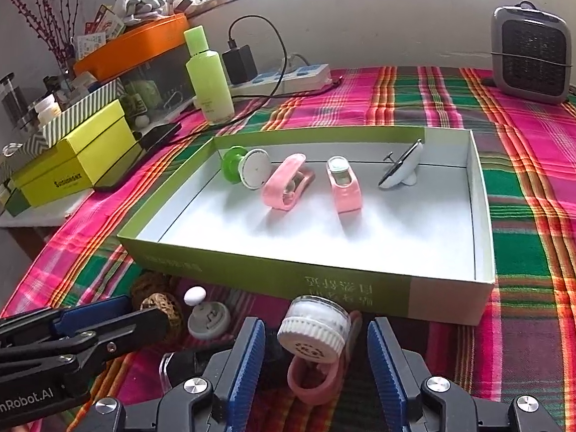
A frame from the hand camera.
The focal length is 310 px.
front-most of the pink clip at (289, 180), the green bottle	The pink clip.
est. distance the small heater at (531, 44) to the green bottle at (205, 67)	44.6 cm.
gripper opening for the pink clip at (289, 180)	2.7 cm.
measured depth of the small heater at (531, 44)	25.7 cm.
